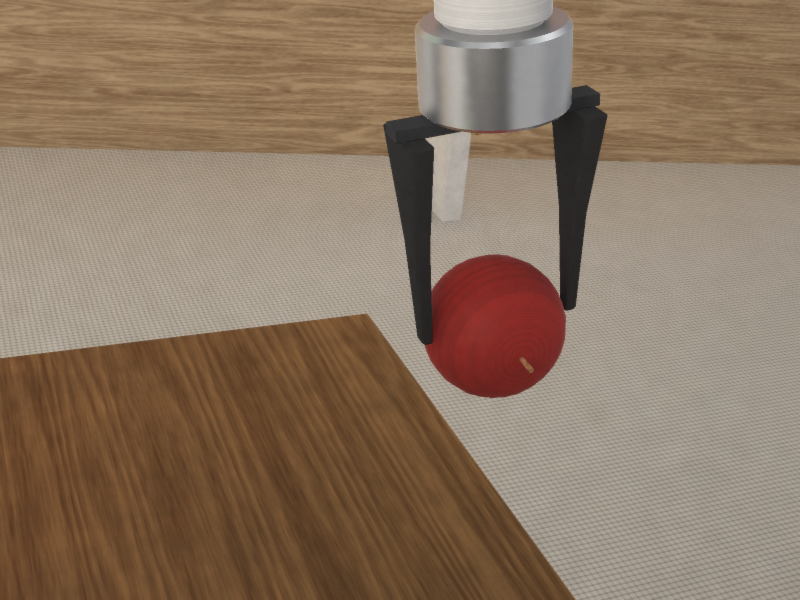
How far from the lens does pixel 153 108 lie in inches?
134.21

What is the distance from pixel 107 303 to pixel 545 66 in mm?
2298

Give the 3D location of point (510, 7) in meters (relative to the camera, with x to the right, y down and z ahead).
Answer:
(0.042, -0.112, 0.421)

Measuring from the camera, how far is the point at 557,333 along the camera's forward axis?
508 mm

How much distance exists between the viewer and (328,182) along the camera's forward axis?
3.36 meters

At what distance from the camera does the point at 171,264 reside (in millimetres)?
2801

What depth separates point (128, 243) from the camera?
9.464 feet

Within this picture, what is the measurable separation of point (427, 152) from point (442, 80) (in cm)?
2.9

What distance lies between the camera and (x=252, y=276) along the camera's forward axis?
278.0 cm

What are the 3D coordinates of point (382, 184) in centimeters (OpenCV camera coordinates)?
(-5.4, -35.7, 338.7)

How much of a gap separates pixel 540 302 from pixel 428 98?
0.369 feet

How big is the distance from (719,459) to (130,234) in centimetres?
161.9

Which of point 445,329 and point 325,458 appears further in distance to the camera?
point 325,458

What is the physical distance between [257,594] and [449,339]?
1.190ft

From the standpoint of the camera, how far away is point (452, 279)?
20.06 inches

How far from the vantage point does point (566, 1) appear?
3446mm

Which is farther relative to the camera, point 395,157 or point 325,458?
point 325,458

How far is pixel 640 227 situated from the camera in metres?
3.26

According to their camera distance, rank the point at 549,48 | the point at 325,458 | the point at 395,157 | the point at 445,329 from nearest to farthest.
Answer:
the point at 549,48 < the point at 395,157 < the point at 445,329 < the point at 325,458

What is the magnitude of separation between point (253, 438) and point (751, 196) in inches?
115.89

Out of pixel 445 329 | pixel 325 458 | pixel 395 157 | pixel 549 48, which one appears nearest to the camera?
pixel 549 48

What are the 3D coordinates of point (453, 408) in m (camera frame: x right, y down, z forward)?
(0.114, 0.231, 2.331)

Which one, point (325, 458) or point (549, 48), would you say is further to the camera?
point (325, 458)
